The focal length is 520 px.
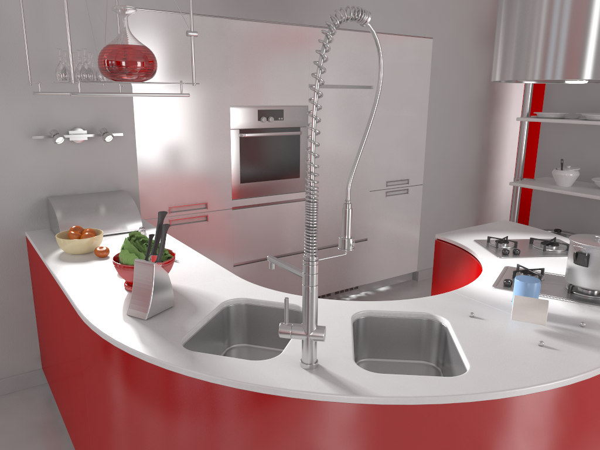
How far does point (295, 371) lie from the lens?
1375mm

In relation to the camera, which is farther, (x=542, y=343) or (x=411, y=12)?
(x=411, y=12)

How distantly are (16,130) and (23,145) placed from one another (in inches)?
3.2

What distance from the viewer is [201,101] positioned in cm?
312

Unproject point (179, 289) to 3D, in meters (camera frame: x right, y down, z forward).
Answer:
(-0.45, 0.24, 1.95)

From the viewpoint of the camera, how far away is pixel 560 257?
2371 mm

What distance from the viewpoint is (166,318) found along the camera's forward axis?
1.69 metres

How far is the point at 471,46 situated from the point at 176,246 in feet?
10.5

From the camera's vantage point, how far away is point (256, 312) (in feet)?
6.11

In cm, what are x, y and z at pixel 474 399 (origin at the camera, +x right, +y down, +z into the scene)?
(43, 43, 128)

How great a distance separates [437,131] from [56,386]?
3.36 meters

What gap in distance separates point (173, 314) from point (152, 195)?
1492 millimetres

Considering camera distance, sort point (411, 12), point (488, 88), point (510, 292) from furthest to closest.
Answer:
point (488, 88), point (411, 12), point (510, 292)

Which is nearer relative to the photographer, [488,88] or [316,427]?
[316,427]

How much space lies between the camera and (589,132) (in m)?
4.18

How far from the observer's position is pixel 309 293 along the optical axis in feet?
4.39

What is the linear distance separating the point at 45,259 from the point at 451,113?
134 inches

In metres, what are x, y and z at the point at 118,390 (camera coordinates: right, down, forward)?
(-0.55, 0.50, 1.58)

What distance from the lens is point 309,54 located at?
11.4ft

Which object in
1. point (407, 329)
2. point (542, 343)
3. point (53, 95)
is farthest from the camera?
point (53, 95)

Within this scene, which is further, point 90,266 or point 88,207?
point 88,207

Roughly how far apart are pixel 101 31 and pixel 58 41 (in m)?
0.22

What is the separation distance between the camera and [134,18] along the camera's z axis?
9.21 ft
